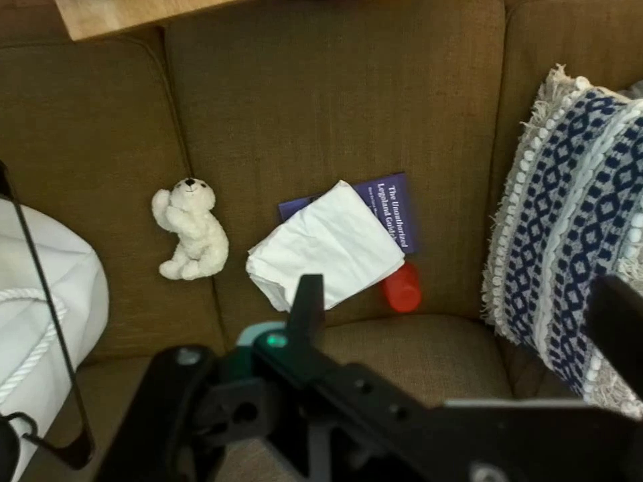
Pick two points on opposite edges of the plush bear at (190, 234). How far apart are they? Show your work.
True span: about 17.1 cm
Edges: (184, 179), (196, 277)
Span in pixels = sqrt((196 - 184)^2 + (277 - 179)^2) = 99 px
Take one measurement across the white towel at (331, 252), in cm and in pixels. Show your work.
True span: about 24.8 cm
Edges: (268, 299), (376, 219)
Span in pixels = sqrt((376 - 268)^2 + (299 - 219)^2) = 134 px
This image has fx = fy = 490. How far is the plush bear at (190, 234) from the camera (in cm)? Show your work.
Distance = focal length * true span / span in pixels = 490 * 17.1 / 99 = 84.6 cm
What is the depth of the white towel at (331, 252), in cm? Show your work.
Distance = focal length * true span / span in pixels = 490 * 24.8 / 134 = 90.7 cm
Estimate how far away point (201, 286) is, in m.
0.918
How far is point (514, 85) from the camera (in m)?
0.820
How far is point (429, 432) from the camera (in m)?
0.078
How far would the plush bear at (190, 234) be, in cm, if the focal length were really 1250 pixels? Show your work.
Distance = focal length * true span / span in pixels = 1250 * 17.1 / 99 = 215.9 cm
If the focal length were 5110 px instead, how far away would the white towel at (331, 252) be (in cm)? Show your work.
Distance = focal length * true span / span in pixels = 5110 * 24.8 / 134 = 945.7 cm
